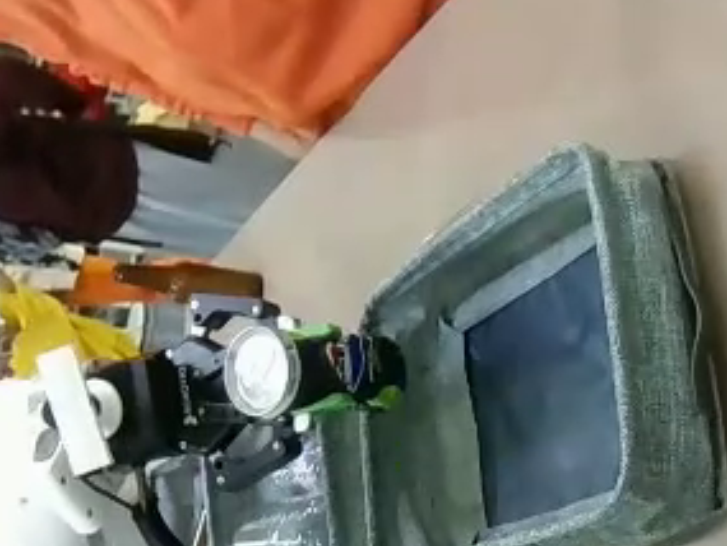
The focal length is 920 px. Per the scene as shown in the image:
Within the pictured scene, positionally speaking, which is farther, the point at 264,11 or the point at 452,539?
the point at 264,11

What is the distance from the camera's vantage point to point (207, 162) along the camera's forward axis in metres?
2.793

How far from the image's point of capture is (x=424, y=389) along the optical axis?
2.385 ft

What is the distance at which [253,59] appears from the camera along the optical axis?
95.8 cm

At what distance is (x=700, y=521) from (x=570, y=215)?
0.709 feet

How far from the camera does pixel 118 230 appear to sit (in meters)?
2.603

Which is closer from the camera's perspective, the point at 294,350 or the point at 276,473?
the point at 294,350

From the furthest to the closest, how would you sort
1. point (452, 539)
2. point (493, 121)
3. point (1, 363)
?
point (1, 363)
point (493, 121)
point (452, 539)

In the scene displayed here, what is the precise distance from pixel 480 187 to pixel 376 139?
0.227 metres

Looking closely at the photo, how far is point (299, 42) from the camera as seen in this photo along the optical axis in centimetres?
95.5

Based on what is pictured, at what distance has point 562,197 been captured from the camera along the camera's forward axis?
564 millimetres

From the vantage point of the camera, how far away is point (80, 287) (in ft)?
9.926

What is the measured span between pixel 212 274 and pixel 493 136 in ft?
1.833

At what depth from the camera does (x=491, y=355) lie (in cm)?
68.8

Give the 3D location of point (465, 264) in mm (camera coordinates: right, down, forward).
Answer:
(73, -7, 661)

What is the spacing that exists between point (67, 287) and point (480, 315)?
2.550 m

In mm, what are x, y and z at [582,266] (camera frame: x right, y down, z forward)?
(145, -5, 601)

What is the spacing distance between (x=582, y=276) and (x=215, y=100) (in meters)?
0.558

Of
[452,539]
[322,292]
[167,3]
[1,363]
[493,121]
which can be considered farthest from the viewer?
[1,363]

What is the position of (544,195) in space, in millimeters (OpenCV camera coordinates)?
(110, -49, 559)

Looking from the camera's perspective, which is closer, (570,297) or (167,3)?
(570,297)

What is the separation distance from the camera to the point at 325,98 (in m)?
1.015
